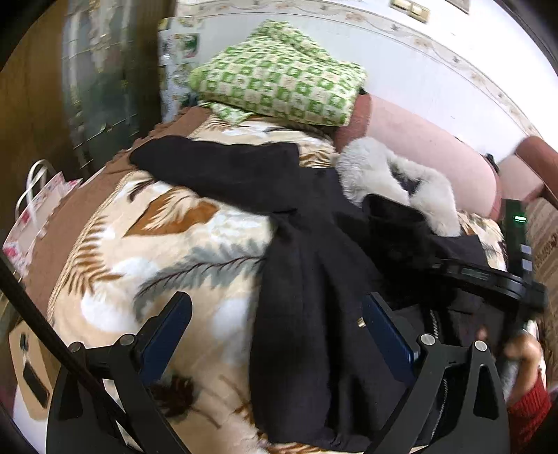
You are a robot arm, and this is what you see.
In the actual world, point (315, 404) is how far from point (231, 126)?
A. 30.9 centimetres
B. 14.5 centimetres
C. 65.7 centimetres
C
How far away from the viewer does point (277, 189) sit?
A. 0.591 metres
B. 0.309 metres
B
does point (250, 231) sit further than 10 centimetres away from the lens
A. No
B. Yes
B
